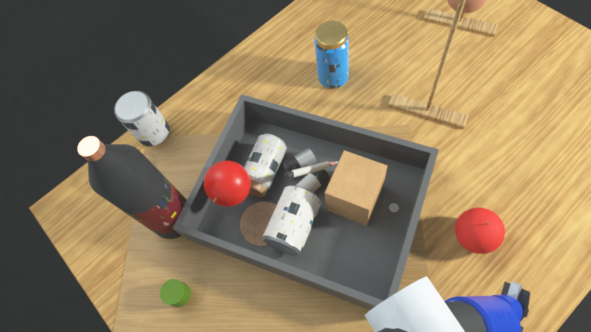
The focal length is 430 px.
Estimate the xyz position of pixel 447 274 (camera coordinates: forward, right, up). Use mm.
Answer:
(755, 268, -191)

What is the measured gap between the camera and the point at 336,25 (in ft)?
2.732

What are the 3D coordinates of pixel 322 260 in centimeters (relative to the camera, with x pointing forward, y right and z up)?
(78.4, 5.0, -17.3)

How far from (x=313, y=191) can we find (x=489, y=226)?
31.3cm

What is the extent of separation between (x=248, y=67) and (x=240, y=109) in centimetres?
17.7

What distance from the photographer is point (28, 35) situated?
2.041 meters

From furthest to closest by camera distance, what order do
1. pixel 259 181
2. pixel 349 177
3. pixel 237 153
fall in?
pixel 237 153 > pixel 259 181 > pixel 349 177

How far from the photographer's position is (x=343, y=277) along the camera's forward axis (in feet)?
2.516

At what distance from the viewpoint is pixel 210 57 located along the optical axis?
1.864m

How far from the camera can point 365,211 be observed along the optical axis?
73.3cm

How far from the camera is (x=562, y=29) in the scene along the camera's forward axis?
945 millimetres

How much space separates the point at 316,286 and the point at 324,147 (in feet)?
0.945

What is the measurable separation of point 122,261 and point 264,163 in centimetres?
33.6

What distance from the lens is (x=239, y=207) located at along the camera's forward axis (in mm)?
845

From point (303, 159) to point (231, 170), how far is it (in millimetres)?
162

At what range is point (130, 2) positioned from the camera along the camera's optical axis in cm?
206.0

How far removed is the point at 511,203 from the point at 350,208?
0.307 m

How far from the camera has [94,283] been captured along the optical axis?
817mm

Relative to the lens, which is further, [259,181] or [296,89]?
[296,89]

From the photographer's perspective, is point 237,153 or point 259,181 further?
point 237,153

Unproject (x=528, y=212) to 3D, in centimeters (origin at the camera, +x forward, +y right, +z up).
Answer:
(78.5, 42.8, -8.5)

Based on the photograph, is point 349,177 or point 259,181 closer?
point 349,177

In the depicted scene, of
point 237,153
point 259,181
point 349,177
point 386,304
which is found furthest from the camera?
point 237,153
